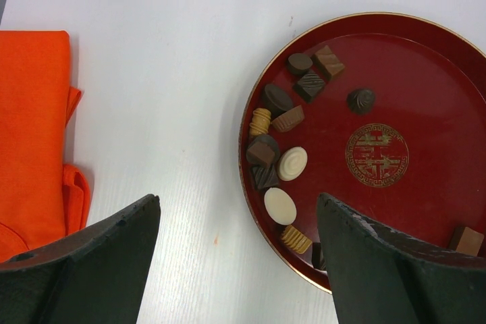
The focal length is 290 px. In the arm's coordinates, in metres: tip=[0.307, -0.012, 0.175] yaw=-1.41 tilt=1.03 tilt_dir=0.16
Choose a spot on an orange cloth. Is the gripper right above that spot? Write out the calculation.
Orange cloth: pixel (20, 194)
Where the gripper would land: (239, 202)
Error right in the image ≈ -0.219 m
Error up in the image ≈ 0.010 m
Image right, in the arm's axes = (cos(yaw), sin(yaw)) = (cos(-1.41), sin(-1.41)) = (0.160, -0.987)
Image up, in the arm's axes = (-sin(yaw), cos(yaw)) = (0.987, 0.160)
Move = error right * image right + error up * image up = -0.219 * (0.160, -0.987) + 0.010 * (0.987, 0.160) = (-0.025, 0.218) m
Target = tip + move = (0.307, -0.012) + (-0.025, 0.218) = (0.282, 0.206) m
Distance to move = sqrt((-0.025)^2 + 0.218^2) = 0.219 m
Lined up (within 0.02 m)? 0.219 >= 0.02, so no
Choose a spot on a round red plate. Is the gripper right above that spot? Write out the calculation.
Round red plate: pixel (443, 119)
Where the gripper would land: (239, 202)
Error right in the image ≈ 0.228 m
Error up in the image ≈ 0.089 m
Image right, in the arm's axes = (cos(yaw), sin(yaw)) = (cos(-1.41), sin(-1.41)) = (0.160, -0.987)
Image up, in the arm's axes = (-sin(yaw), cos(yaw)) = (0.987, 0.160)
Move = error right * image right + error up * image up = 0.228 * (0.160, -0.987) + 0.089 * (0.987, 0.160) = (0.124, -0.211) m
Target = tip + move = (0.307, -0.012) + (0.124, -0.211) = (0.431, -0.223) m
Distance to move = sqrt(0.124^2 + (-0.211)^2) = 0.245 m
Lined up (within 0.02 m)? 0.245 >= 0.02, so no
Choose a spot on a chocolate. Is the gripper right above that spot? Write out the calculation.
Chocolate: pixel (308, 87)
Where the gripper would land: (239, 202)
Error right in the image ≈ 0.075 m
Error up in the image ≈ 0.121 m
Image right, in the arm's axes = (cos(yaw), sin(yaw)) = (cos(-1.41), sin(-1.41)) = (0.160, -0.987)
Image up, in the arm's axes = (-sin(yaw), cos(yaw)) = (0.987, 0.160)
Move = error right * image right + error up * image up = 0.075 * (0.160, -0.987) + 0.121 * (0.987, 0.160) = (0.131, -0.055) m
Target = tip + move = (0.307, -0.012) + (0.131, -0.055) = (0.438, -0.067) m
Distance to move = sqrt(0.131^2 + (-0.055)^2) = 0.142 m
Lined up (within 0.02 m)? 0.142 >= 0.02, so no
